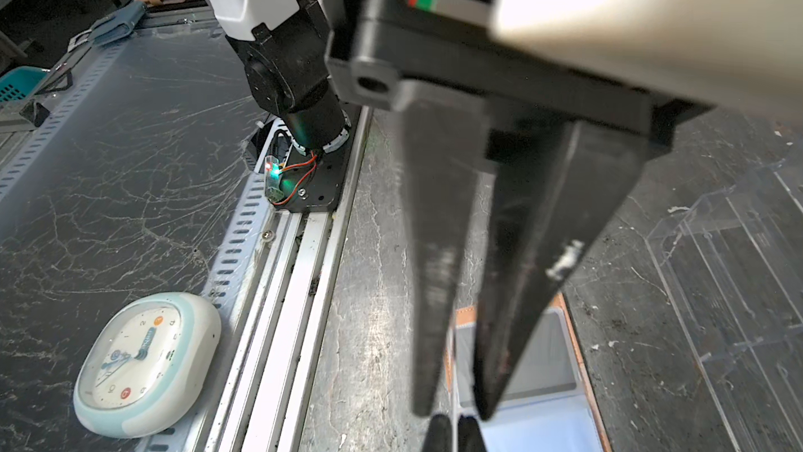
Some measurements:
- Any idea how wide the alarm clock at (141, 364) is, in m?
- I'd put it at 0.094m.
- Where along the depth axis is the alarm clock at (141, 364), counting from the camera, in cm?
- That's 29.4cm.
